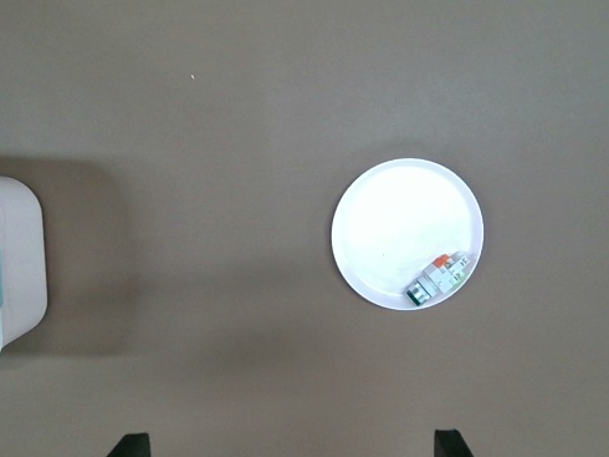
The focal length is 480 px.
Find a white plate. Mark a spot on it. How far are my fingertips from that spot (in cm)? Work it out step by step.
Where the fingertips would meet: pixel (293, 440), depth ≈ 16.4 cm
White plate: pixel (409, 212), depth ≈ 59.3 cm
Ahead = object depth − fingertip depth = 59.3 − 16.4 = 42.9 cm
Right of the fingertips ≈ 11.5 cm
Down from the fingertips ≈ -12.4 cm
Straight-line distance = √(ahead² + right² + down²) = √(42.9² + 11.5² + (-12.4)²) = 46.1 cm
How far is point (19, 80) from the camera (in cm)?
57.7
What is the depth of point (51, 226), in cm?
60.4
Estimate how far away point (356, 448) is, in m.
0.646
